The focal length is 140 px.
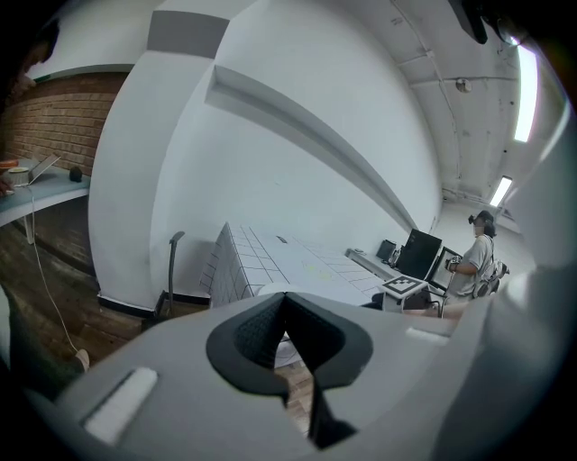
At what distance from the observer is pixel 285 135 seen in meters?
0.642

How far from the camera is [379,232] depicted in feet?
4.425

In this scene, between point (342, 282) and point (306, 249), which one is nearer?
point (342, 282)

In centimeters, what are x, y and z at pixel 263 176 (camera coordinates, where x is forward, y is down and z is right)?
(67.5, -27.4, -12.3)

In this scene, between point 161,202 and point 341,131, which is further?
point 341,131

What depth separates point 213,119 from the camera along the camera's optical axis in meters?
0.480

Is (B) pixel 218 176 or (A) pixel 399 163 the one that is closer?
(B) pixel 218 176

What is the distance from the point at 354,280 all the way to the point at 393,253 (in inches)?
51.76

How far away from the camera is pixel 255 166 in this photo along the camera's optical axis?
0.642 metres

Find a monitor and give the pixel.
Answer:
[418, 252]

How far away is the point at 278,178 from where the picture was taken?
711mm

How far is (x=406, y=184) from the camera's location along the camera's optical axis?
1.156m

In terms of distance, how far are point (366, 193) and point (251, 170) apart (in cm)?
94.7

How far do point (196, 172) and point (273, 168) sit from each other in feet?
1.259

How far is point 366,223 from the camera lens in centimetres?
118.1

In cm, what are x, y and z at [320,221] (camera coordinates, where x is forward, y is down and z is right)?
(93.4, -4.7, 23.1)

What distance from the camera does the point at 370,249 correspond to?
1.378m

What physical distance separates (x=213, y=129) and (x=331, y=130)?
23.32 inches
